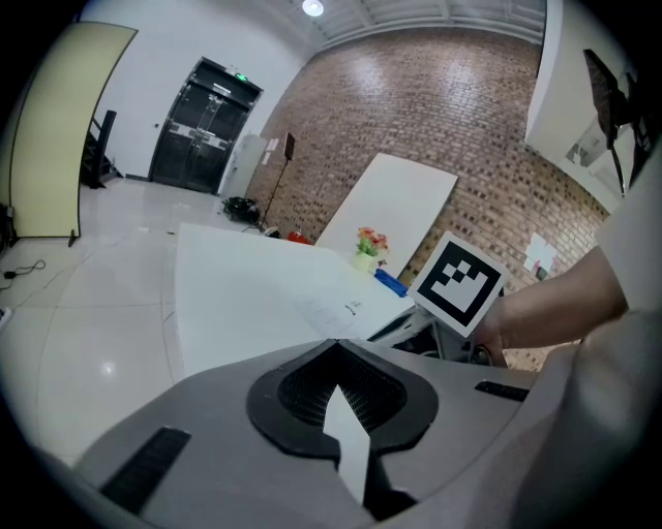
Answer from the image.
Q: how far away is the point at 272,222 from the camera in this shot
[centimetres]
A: It's about 266.1 cm away.
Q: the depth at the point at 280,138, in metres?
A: The camera is 2.749 m from the point at 280,138.
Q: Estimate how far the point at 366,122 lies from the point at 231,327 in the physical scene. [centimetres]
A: ~249.3 cm
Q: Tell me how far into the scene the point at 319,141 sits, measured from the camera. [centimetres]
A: It's roughly 209.6 cm from the lens.
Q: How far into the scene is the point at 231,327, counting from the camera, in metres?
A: 0.171 m.
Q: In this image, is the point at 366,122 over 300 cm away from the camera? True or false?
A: false
